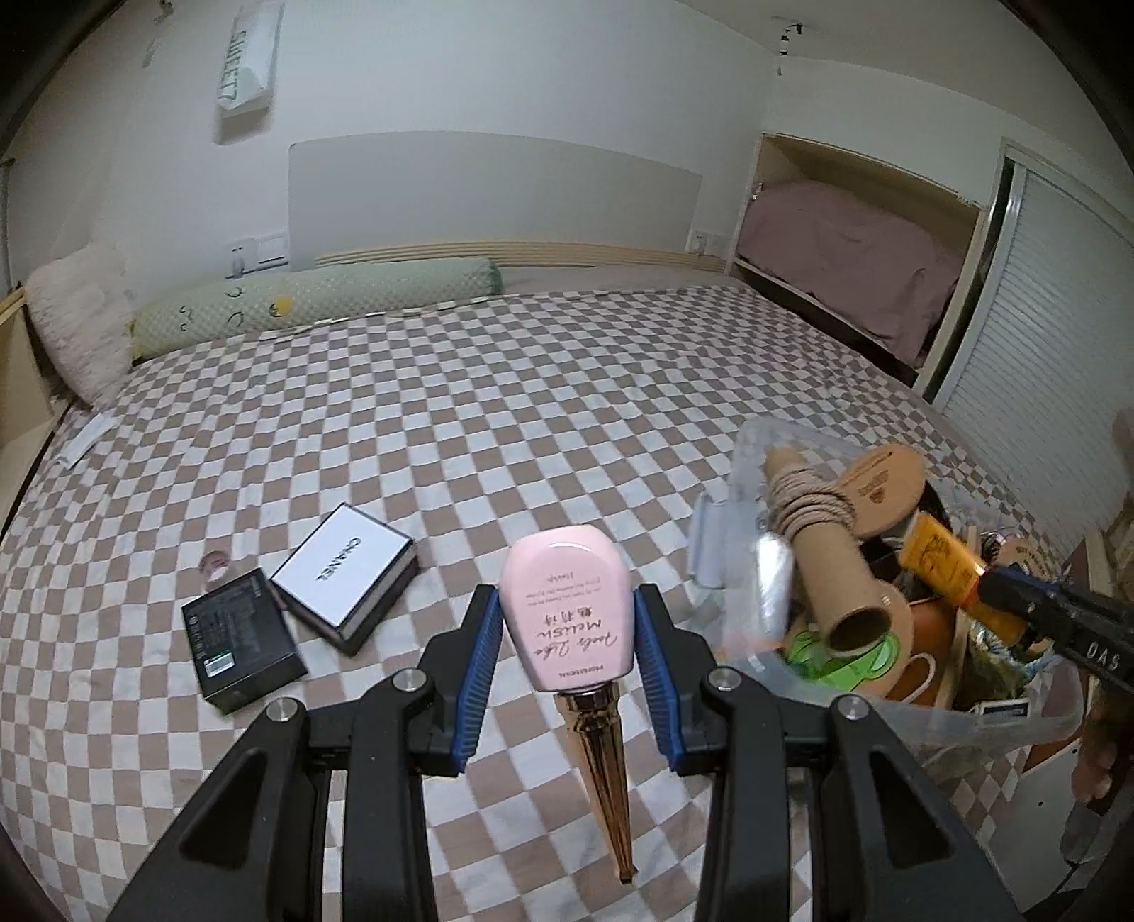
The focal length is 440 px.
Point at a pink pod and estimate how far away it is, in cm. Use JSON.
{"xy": [565, 581], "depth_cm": 10.7}
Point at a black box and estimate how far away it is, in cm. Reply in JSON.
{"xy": [242, 645], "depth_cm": 27.4}
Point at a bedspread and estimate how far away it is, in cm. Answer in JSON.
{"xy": [474, 427], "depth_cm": 58.7}
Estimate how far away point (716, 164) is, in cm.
105.5
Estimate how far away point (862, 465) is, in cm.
30.9
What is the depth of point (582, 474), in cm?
54.7
